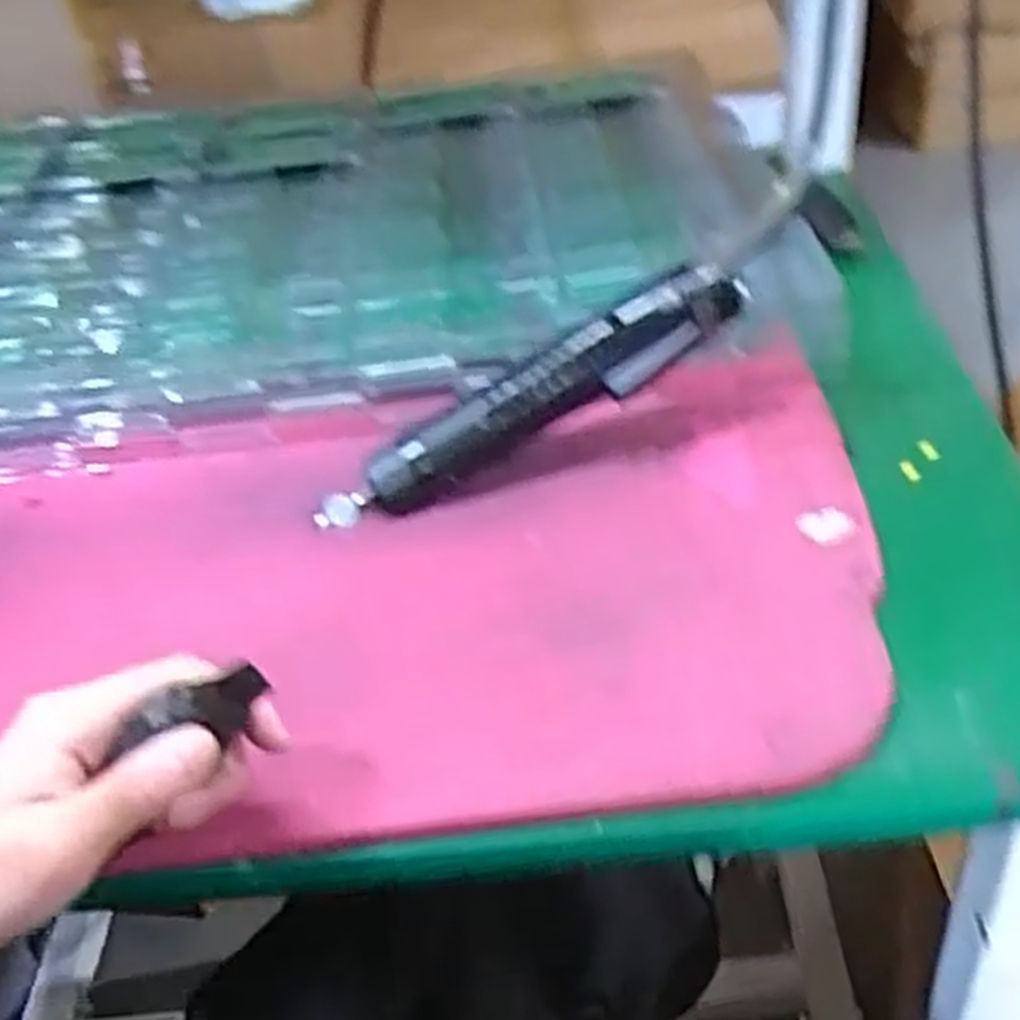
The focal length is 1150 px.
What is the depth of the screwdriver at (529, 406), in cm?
55.3
